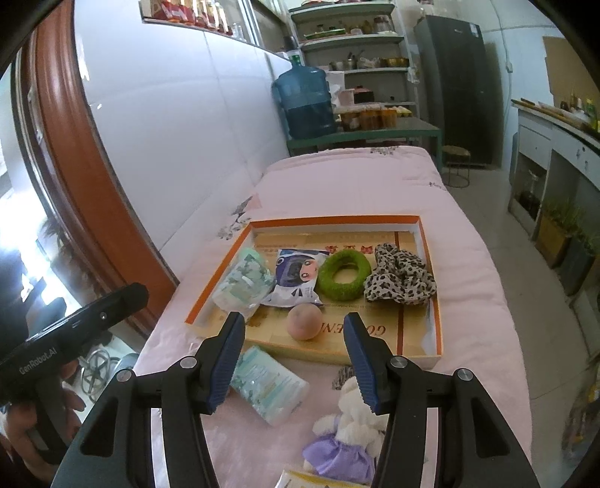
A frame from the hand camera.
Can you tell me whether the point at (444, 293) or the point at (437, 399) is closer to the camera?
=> point at (437, 399)
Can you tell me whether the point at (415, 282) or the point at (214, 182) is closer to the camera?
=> point at (415, 282)
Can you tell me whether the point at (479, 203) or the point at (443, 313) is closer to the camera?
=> point at (443, 313)
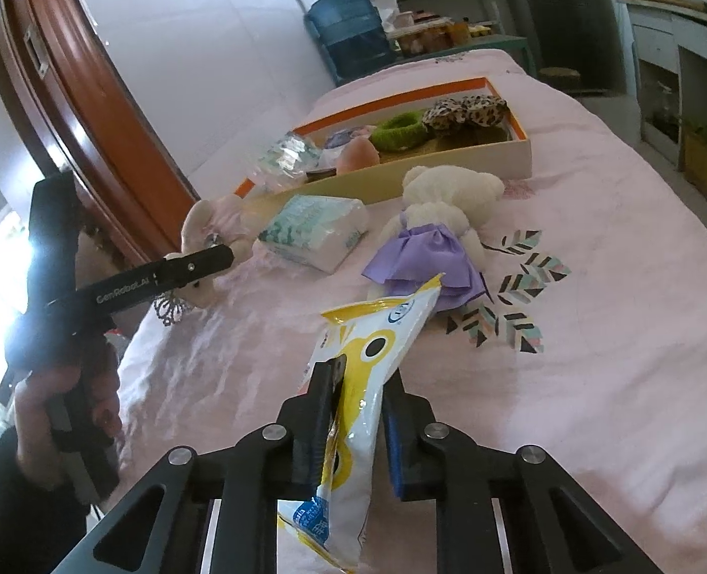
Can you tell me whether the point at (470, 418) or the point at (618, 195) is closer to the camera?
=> point at (470, 418)
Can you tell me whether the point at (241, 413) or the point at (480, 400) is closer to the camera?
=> point at (480, 400)
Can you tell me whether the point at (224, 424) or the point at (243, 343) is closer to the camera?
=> point at (224, 424)
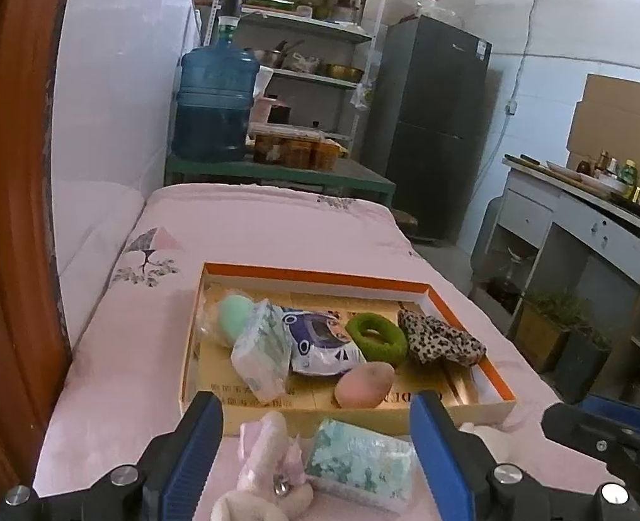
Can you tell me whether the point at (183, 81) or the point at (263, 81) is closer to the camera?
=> point at (183, 81)
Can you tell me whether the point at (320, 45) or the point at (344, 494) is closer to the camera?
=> point at (344, 494)
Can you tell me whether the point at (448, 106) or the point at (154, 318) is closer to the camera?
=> point at (154, 318)
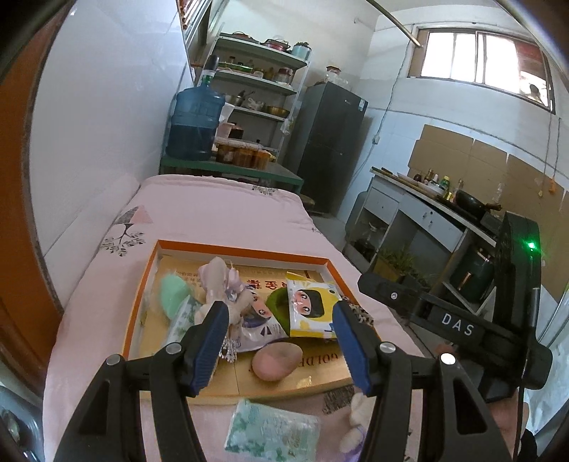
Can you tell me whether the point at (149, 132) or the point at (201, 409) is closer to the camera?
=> point at (201, 409)
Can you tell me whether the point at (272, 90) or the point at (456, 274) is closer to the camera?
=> point at (456, 274)
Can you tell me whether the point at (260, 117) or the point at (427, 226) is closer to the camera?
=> point at (427, 226)
